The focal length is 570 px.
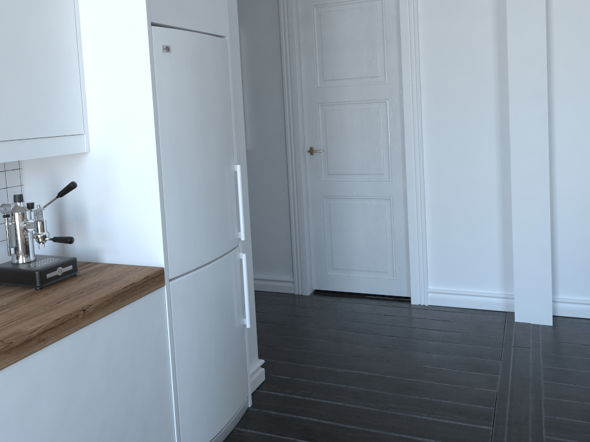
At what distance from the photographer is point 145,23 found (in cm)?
204

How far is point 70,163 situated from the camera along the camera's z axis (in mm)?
2305

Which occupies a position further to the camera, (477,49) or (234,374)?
(477,49)

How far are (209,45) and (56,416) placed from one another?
152cm

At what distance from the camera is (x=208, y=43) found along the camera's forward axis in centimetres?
239

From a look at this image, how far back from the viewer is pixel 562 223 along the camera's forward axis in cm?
373

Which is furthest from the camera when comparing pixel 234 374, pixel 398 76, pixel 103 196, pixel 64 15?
pixel 398 76

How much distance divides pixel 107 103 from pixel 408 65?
7.73 ft

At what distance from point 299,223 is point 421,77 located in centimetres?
144

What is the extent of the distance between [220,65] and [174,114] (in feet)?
1.43

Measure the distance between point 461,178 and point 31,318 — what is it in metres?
2.97

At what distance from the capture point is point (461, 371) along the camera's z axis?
3.18 metres

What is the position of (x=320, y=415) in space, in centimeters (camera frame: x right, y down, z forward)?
(12, 92, 282)

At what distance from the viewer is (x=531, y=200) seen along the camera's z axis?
3584 mm

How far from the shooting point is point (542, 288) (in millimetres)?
3677

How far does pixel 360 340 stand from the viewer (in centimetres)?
364

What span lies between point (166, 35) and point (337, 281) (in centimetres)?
277

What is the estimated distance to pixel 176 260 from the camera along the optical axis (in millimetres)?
2281

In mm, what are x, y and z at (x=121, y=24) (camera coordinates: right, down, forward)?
(-662, -747, 2082)

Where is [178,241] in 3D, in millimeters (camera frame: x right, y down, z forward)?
(-463, 81, 2282)

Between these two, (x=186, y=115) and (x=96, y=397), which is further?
(x=186, y=115)

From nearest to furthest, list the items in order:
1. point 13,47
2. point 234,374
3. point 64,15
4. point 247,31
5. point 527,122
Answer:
point 13,47 → point 64,15 → point 234,374 → point 527,122 → point 247,31

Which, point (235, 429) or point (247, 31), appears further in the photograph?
point (247, 31)
